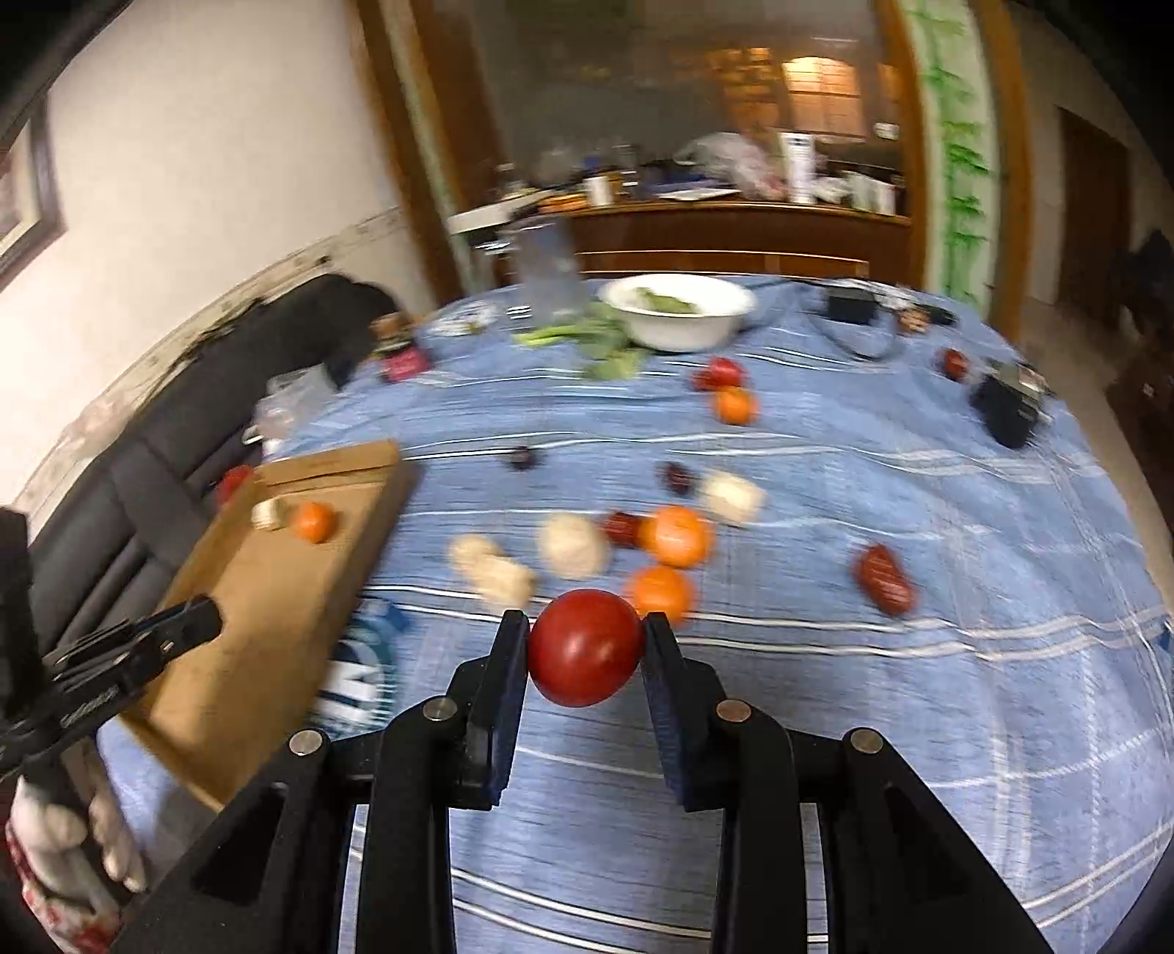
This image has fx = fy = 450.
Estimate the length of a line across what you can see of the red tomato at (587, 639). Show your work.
Real span ≈ 3.0 cm
Opposite edges: (587, 588), (587, 706)
Apparent span = 706 − 588 = 118 px
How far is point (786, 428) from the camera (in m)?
0.32
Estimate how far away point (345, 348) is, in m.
1.16
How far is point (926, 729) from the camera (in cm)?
14.5
